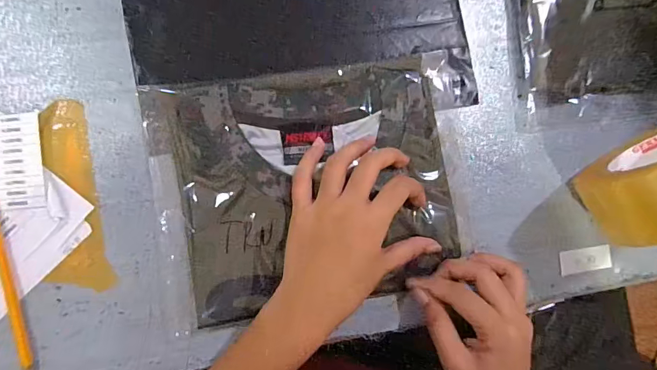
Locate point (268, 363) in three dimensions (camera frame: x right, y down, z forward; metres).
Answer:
(-0.040, 0.120, 0.280)

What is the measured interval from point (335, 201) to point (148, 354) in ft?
0.615

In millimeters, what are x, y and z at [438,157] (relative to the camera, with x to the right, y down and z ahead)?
(92, -23, 344)

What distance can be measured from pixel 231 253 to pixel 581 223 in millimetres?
299

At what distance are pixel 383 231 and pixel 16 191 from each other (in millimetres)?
273

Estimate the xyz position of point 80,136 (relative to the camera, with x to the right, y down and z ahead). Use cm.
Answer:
(-19.0, -3.7, 32.2)

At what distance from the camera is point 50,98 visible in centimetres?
32.3

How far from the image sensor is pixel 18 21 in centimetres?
32.6

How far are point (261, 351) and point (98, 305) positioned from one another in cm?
13.7

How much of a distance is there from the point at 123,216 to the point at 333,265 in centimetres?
16.9

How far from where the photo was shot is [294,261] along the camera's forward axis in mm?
289

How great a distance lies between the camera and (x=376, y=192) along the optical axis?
0.995 ft

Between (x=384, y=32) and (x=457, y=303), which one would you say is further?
(x=384, y=32)

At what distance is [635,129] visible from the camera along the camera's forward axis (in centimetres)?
37.4

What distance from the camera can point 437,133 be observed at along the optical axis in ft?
1.134

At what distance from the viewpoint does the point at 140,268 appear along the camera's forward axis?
1.060 feet

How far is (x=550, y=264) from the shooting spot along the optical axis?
359 mm

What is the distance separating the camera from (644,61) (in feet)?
1.207

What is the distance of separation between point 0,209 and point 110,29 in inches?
6.25

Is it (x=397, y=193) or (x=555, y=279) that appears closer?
(x=397, y=193)

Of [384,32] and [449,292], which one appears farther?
[384,32]
